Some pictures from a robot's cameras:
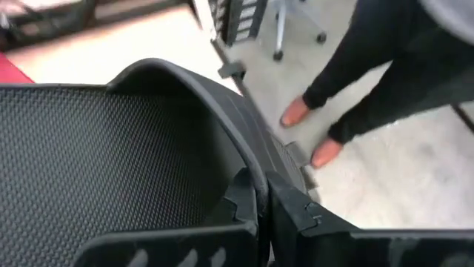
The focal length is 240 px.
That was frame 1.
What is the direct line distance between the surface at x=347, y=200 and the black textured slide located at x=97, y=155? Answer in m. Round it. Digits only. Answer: 1.3
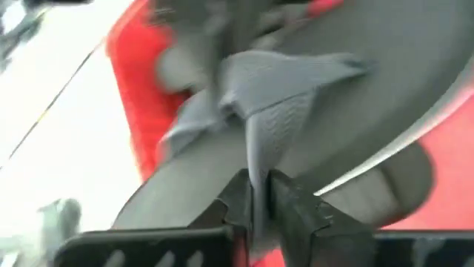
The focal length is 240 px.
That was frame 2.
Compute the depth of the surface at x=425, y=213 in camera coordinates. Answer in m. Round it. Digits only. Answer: 0.3
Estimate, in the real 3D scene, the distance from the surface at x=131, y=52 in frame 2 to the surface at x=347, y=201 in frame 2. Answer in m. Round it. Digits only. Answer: 0.4
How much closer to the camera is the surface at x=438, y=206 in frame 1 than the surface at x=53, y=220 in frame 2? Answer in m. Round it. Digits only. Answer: 0.9
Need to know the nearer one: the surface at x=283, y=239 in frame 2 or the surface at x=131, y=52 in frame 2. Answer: surface at x=283, y=239 in frame 2
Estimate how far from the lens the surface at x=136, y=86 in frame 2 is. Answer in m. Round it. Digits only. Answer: 0.4
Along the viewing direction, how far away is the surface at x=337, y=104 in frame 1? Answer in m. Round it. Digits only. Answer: 1.4
